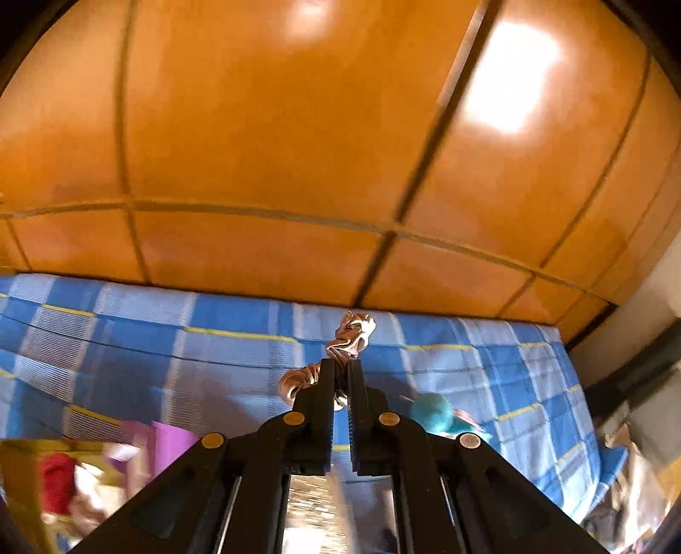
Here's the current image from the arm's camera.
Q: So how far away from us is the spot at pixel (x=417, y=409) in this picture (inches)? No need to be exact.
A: About 12 inches.
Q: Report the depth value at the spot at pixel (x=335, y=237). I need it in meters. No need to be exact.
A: About 0.36 meters.
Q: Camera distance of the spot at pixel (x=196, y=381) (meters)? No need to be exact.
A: About 0.29 meters.
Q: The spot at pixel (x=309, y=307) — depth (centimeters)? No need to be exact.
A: About 43 centimeters.
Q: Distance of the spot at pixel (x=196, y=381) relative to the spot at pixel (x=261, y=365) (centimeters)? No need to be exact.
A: About 9 centimeters.
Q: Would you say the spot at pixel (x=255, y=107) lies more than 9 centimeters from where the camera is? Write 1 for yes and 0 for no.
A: 1
